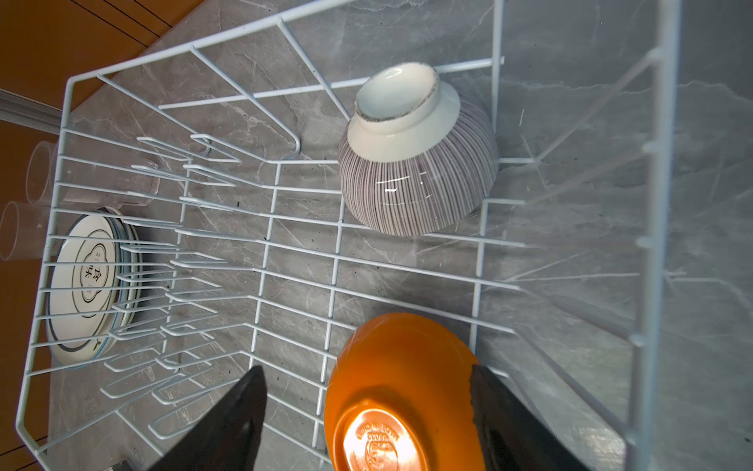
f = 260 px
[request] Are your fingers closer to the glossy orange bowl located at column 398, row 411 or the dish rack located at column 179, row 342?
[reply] The glossy orange bowl.
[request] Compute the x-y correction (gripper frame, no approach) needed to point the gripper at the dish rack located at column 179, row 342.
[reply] 9.5 inches to the left, then 7.5 inches down.
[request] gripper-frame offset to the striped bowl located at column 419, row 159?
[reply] 1.2 inches to the right, then 2.1 inches up, then 3.2 inches forward.
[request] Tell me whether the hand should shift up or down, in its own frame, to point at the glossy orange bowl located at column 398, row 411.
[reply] Down.
